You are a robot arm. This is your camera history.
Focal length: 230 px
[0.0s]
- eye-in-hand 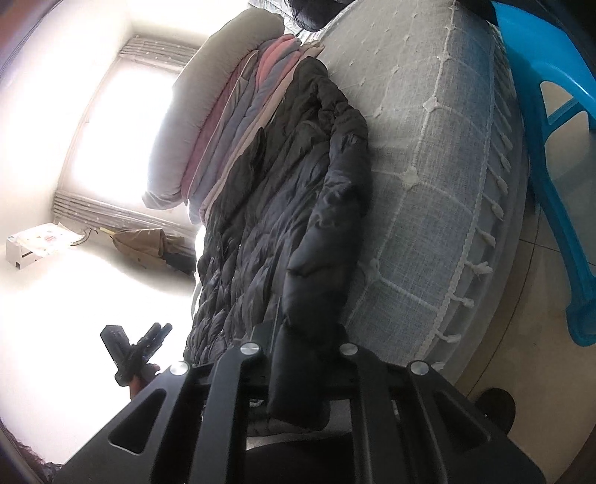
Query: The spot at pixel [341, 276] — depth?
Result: 5.1 inches
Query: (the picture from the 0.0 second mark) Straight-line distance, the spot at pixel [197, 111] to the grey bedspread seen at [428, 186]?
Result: 32.9 inches
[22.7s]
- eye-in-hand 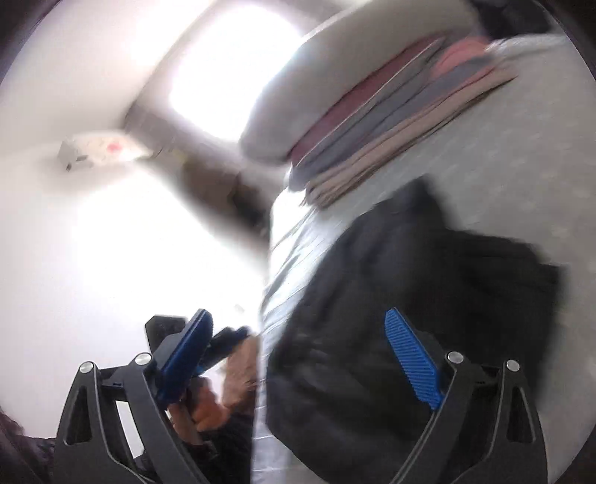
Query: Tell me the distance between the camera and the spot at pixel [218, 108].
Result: 79.5 inches
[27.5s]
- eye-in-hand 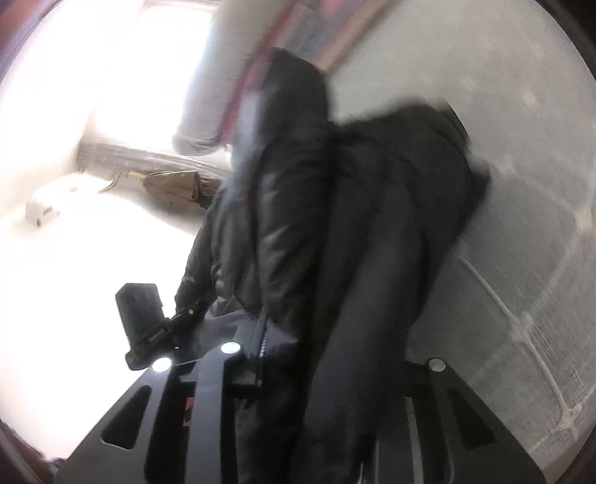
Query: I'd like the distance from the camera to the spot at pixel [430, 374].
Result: 2.6 inches
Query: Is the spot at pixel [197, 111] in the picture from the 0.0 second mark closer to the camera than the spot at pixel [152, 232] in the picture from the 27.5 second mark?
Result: yes
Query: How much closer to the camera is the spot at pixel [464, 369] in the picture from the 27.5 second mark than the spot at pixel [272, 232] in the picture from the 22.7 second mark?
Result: 41.7 inches
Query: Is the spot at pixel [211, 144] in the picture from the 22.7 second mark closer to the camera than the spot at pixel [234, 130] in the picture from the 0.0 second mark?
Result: no
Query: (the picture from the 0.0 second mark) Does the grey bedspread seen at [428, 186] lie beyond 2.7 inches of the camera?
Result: yes
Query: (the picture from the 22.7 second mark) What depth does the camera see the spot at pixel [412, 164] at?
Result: 18.8 inches
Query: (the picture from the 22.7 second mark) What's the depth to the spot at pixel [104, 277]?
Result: 36.8 inches
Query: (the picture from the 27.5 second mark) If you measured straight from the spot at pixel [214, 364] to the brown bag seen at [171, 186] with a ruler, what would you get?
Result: 87.7 inches
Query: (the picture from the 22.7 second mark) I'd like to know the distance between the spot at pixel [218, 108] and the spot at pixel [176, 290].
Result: 75.7 inches
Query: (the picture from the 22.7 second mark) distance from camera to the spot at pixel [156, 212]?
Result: 61.6 inches
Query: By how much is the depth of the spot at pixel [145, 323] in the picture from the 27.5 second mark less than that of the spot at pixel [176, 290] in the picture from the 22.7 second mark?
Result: 42.8 inches
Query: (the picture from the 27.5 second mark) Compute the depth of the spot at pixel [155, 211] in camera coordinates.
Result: 74.1 inches
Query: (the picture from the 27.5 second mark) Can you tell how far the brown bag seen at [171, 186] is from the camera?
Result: 73.4 inches
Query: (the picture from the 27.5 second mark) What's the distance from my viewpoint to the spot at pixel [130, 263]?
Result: 52.7 inches
